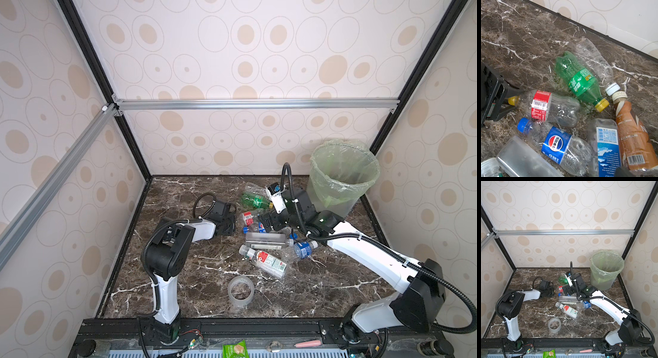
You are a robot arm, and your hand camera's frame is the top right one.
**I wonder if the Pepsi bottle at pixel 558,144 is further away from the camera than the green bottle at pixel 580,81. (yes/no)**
no

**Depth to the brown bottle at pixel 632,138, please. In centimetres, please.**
I'd estimate 29.0 centimetres.

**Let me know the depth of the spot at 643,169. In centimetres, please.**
Roughly 26.3 centimetres.

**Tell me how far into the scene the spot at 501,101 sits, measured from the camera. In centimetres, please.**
Roughly 24.2 centimetres from the viewpoint.

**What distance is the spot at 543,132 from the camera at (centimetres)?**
27.2 centimetres, roughly.

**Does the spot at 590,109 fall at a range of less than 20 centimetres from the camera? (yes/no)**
no

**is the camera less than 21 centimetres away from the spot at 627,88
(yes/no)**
no

